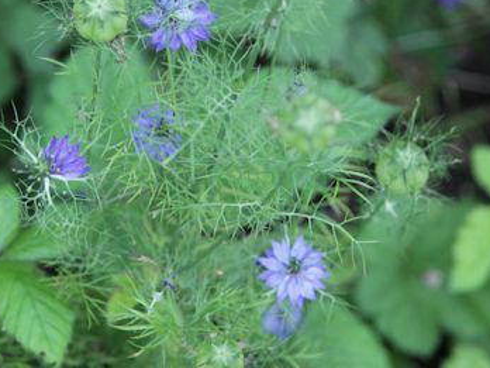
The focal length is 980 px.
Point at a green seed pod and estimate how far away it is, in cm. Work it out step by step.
Position in the image: (309, 123)
Opposite edges: (280, 136), (338, 110)
Size in pixels = √((338 - 280)² + (136 - 110)²) = 64 px
Actual size ≈ 2.5 cm
Depth = focal length × actual size / size in pixels = 980 × 2.5 / 64 = 38.3 cm
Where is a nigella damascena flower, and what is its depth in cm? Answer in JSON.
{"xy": [179, 17], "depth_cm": 44.0}
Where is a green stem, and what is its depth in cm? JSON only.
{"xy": [276, 7], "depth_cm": 46.2}
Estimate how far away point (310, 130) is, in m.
0.388
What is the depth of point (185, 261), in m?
0.494
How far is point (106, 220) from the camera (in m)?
0.507
